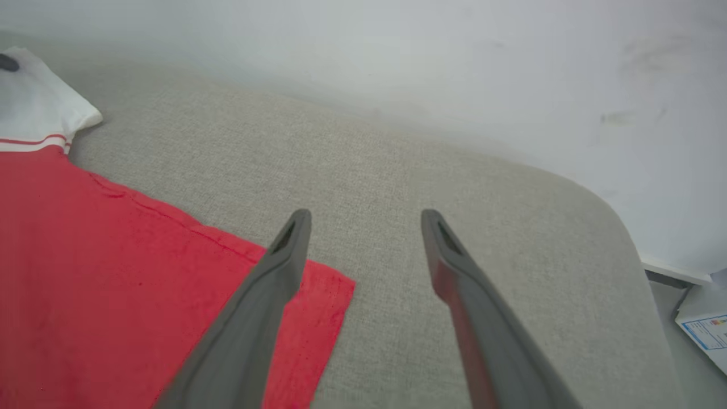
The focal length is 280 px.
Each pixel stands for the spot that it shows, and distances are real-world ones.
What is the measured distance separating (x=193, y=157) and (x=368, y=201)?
17.2 centimetres

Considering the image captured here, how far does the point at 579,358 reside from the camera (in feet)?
0.680

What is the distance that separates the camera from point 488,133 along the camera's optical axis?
18.53 inches

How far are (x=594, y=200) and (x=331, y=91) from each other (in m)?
0.419

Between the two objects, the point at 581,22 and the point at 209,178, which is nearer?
the point at 209,178

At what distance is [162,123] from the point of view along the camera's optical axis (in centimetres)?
28.5

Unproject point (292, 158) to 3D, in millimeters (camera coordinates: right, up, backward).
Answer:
(-69, 41, -281)

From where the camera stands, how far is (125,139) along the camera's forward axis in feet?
0.865

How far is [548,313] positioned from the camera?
225 mm

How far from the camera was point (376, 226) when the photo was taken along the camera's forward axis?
24.6 centimetres

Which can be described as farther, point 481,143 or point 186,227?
point 481,143

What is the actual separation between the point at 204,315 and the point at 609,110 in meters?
0.551

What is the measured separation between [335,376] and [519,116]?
0.445 metres

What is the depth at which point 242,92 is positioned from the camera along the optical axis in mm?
349

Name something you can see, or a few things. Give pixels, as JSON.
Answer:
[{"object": "white box", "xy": [704, 324]}]

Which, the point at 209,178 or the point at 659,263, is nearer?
the point at 209,178

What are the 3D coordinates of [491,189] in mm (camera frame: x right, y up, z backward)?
(144, 10, -304)

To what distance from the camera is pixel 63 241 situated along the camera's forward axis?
0.197 meters
